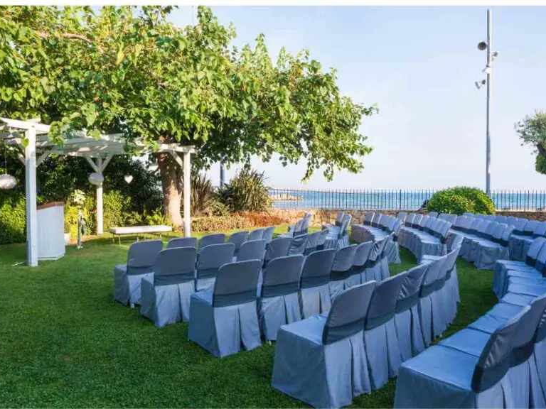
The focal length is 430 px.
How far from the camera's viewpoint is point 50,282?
646 centimetres

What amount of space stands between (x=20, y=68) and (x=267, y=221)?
1036 centimetres

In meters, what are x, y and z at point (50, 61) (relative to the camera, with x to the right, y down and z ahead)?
(-4.06, -2.62, 7.70)

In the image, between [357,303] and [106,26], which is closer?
[357,303]

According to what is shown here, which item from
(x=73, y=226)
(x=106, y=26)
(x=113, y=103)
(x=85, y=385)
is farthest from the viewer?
(x=73, y=226)

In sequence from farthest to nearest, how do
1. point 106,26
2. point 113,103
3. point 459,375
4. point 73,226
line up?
point 73,226 → point 106,26 → point 113,103 → point 459,375

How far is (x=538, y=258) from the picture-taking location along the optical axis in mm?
5547

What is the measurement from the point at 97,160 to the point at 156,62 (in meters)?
5.78

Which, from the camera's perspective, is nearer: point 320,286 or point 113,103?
point 320,286

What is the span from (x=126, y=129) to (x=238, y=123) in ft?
10.9

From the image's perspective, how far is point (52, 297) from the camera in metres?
5.56

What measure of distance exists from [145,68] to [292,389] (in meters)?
6.56

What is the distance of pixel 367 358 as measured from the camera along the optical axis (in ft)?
10.3

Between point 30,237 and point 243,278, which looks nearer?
point 243,278

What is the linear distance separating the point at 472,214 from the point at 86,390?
1042 cm

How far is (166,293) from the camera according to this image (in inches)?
181

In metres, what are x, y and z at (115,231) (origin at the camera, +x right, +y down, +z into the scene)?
(-3.88, 0.67, 10.44)

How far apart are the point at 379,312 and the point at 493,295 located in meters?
3.51

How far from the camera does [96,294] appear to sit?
5785mm

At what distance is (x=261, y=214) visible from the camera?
16218mm

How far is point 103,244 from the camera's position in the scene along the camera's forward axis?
10759 millimetres

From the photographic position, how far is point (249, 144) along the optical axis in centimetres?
1235

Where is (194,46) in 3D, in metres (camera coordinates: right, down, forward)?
(-1.55, -3.12, 8.46)
